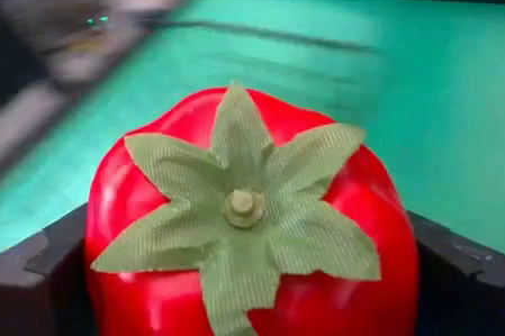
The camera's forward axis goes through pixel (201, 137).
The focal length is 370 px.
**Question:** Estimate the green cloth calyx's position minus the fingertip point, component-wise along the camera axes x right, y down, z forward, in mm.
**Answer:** [-2, -3, -44]

